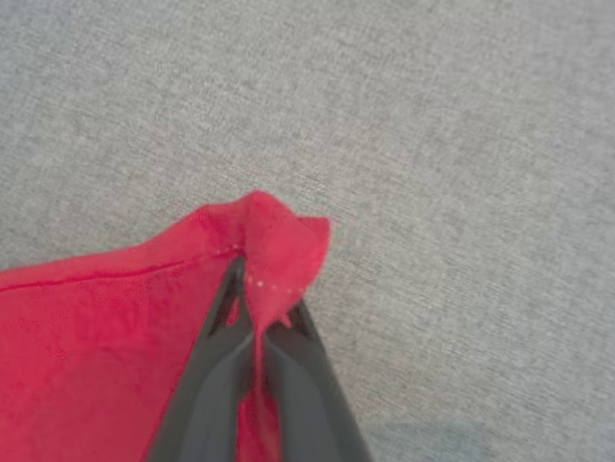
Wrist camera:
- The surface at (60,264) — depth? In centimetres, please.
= 13.7
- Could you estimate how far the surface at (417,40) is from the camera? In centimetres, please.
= 17.2
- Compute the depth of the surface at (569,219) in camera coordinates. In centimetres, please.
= 17.1
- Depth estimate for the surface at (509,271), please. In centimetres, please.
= 16.5
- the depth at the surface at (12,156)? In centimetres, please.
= 14.1
